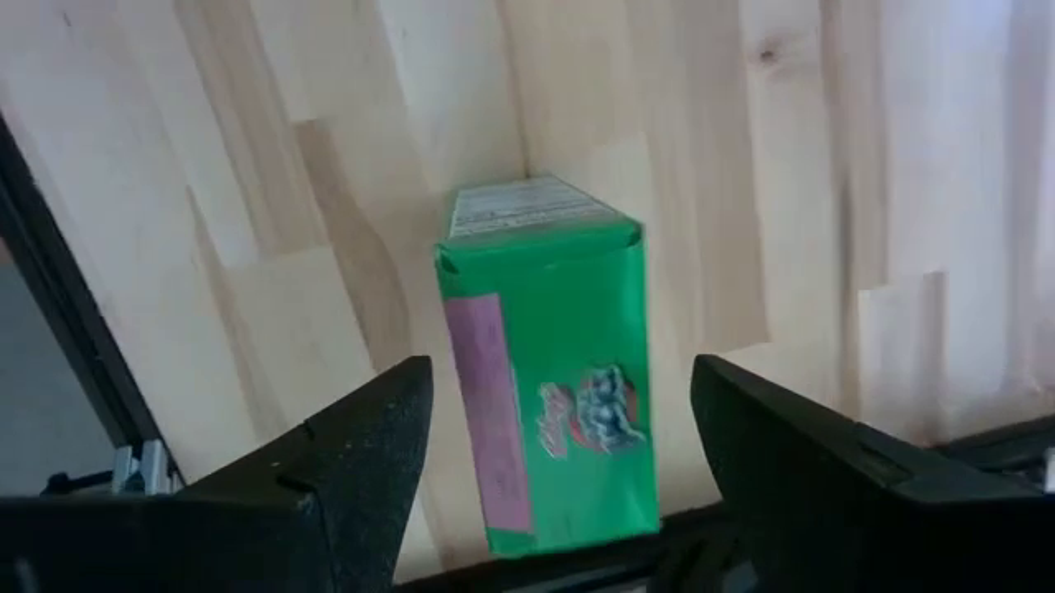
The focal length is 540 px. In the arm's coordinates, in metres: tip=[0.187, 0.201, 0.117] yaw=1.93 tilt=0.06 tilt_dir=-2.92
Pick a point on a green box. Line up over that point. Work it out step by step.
Green box: pixel (539, 252)
Going straight down, the gripper lands at: (576, 385)
Error right in the picture ≈ -0.008 m
Error up in the picture ≈ 0.028 m
Picture right, in the arm's axes = (cos(yaw), sin(yaw)) = (cos(1.93), sin(1.93)) = (-0.352, 0.936)
Picture up, in the arm's axes = (-sin(yaw), cos(yaw)) = (-0.936, -0.352)
Move = error right × picture right + error up × picture up = -0.008 × (-0.352, 0.936) + 0.028 × (-0.936, -0.352) = (-0.023, -0.017) m
Target = tip + move = (0.187, 0.201) + (-0.023, -0.017) = (0.164, 0.184) m
Length of the move = √((-0.023)² + (-0.017)²) = 0.029 m
Lined up to begin with (within 0.02 m)? 0.029 ≥ 0.02, so no
